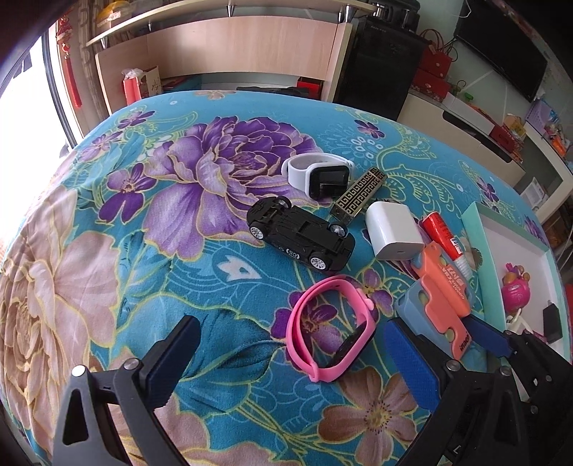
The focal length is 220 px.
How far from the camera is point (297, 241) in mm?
137

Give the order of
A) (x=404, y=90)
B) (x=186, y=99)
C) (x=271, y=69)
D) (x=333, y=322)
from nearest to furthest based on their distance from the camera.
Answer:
(x=333, y=322) < (x=186, y=99) < (x=404, y=90) < (x=271, y=69)

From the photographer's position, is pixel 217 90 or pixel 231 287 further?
pixel 217 90

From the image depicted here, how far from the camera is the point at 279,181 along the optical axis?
196mm

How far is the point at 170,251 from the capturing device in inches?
5.71

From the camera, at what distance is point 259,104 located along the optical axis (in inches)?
10.78

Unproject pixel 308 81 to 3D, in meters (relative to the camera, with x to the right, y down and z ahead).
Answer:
(0.108, -1.057, 1.059)

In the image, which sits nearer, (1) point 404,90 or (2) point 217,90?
(2) point 217,90

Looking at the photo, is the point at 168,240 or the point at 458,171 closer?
the point at 168,240

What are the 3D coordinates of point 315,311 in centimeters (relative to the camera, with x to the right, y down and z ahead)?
(1.6, 3.8, 13.8)

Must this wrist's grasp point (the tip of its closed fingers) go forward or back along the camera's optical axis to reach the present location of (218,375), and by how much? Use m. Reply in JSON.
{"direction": "back", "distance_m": 0.021}

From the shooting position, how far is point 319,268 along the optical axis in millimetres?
134

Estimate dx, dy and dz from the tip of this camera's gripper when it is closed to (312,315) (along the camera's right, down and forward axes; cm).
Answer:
(1.4, 0.5, 0.5)

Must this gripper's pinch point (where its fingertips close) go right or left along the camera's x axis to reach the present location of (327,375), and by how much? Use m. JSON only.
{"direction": "right", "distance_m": 0.020}

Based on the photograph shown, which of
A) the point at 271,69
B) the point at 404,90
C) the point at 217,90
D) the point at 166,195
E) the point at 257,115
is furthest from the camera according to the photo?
the point at 271,69

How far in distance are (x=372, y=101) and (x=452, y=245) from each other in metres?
1.150

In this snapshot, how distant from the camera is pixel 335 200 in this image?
19.3 centimetres

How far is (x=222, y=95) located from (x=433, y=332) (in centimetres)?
41.6

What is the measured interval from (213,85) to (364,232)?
169.7 centimetres

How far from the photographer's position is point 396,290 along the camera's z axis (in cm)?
15.6

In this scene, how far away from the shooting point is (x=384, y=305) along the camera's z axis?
148mm

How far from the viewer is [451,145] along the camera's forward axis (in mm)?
1025

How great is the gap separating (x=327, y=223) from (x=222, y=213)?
0.083m

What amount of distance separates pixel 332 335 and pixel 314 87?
139.1 cm

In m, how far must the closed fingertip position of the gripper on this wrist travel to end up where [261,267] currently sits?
0.037

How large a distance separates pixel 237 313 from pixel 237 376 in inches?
1.55

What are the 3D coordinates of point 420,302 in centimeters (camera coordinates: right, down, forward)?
(9.2, 3.5, 13.3)
